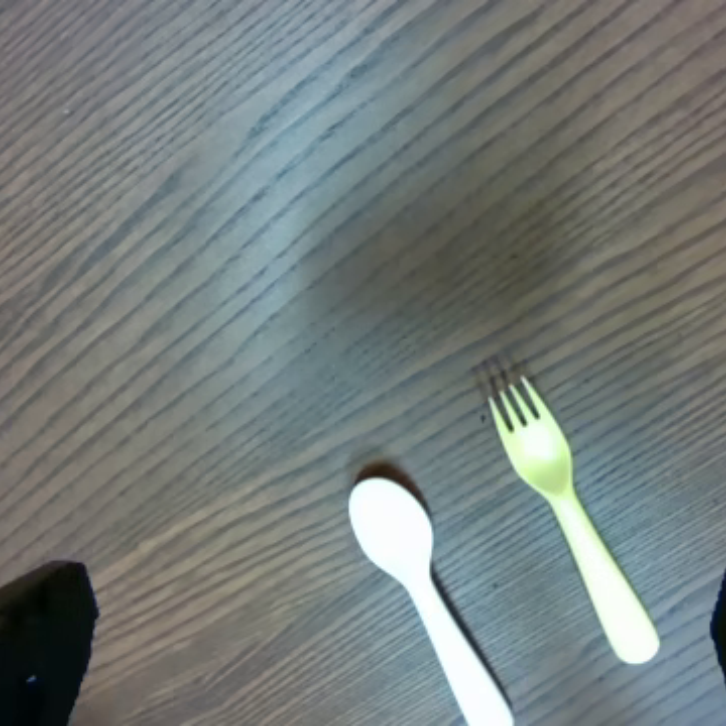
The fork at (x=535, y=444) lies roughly 196 mm from the fingertips.
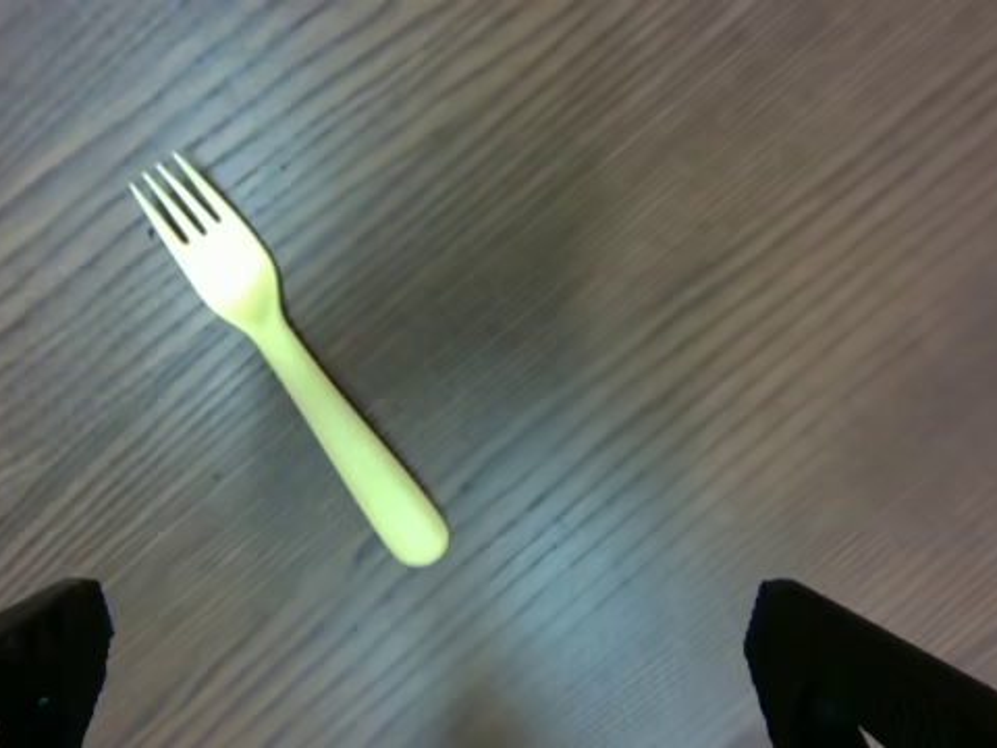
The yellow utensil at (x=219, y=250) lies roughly 151 mm from the fingertips.
